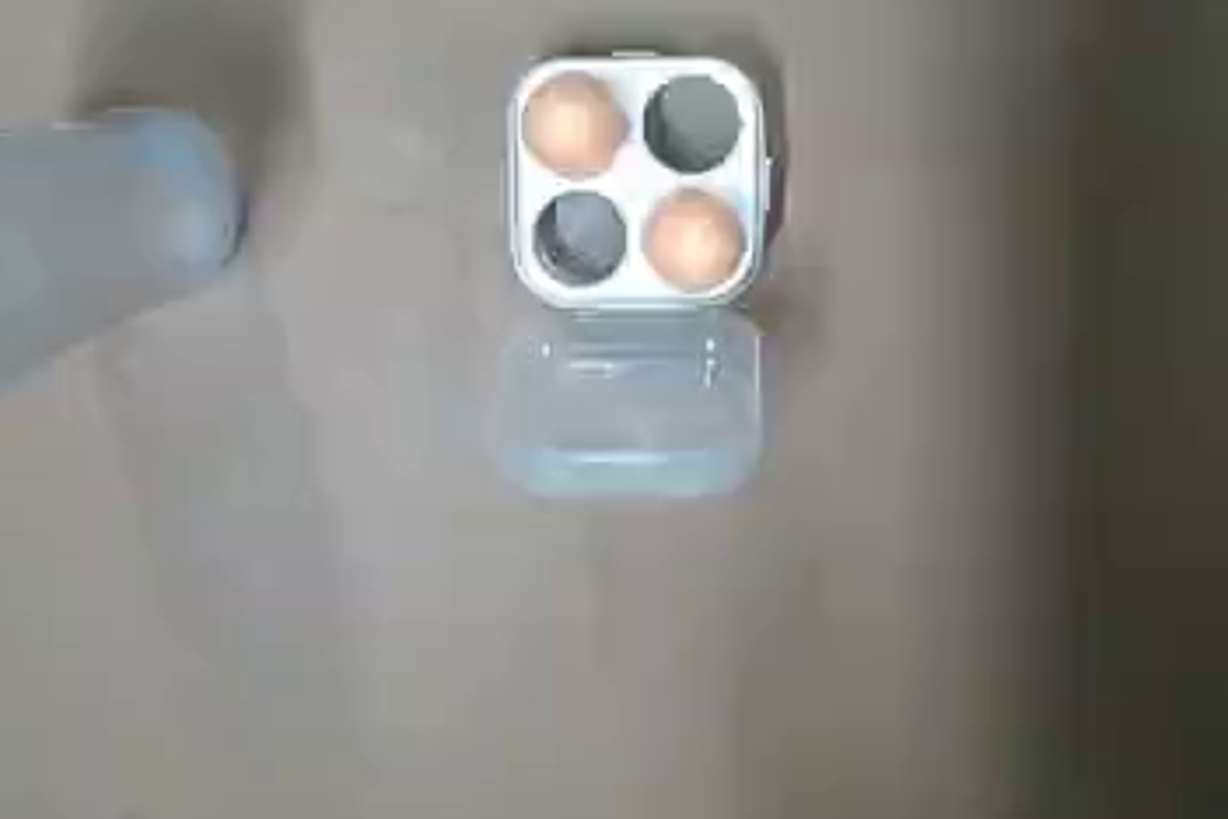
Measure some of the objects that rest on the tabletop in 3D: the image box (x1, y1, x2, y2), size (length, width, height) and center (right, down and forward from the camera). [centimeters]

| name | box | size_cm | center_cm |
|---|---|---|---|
| small egg carton | [507, 52, 773, 312] | [10.6, 10.5, 3.9] | [1.0, -9.5, 57.2] |

